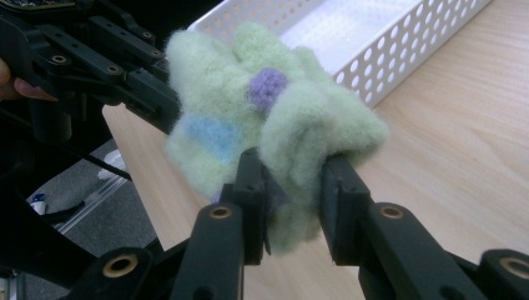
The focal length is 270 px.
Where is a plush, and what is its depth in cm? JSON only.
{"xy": [263, 100], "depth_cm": 9.3}
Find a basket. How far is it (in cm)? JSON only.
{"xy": [388, 31], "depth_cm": 19.8}
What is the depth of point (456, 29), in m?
0.270
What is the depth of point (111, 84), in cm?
13.8
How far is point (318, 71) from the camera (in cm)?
11.2
